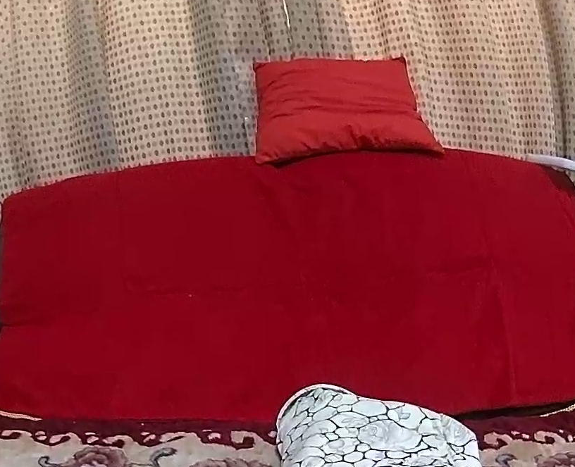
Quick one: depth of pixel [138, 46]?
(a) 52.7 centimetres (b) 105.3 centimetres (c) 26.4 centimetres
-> b
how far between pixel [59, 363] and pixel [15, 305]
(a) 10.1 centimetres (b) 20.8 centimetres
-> b
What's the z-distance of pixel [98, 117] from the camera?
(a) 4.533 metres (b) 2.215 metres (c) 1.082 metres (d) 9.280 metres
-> c
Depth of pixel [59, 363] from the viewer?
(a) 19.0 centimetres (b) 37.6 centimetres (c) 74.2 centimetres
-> c
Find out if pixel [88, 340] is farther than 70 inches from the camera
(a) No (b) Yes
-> a
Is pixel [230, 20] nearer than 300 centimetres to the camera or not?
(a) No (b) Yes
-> b
